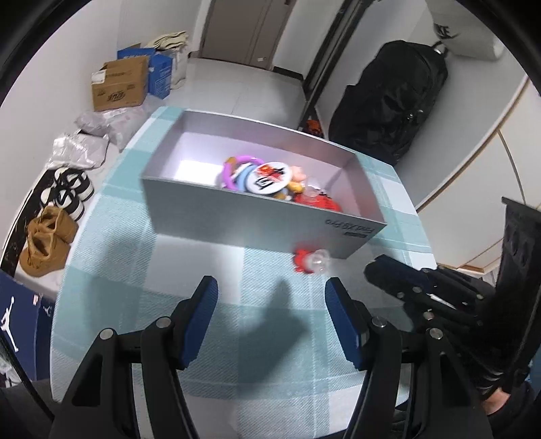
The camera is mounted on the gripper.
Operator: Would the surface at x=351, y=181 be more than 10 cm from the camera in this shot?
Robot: Yes.
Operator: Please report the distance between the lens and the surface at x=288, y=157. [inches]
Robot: 8.1
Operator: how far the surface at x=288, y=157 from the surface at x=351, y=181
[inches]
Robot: 2.8
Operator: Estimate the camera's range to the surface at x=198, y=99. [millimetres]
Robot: 1064
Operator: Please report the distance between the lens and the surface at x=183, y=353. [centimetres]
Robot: 6.1
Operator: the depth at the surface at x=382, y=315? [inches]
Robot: 6.8
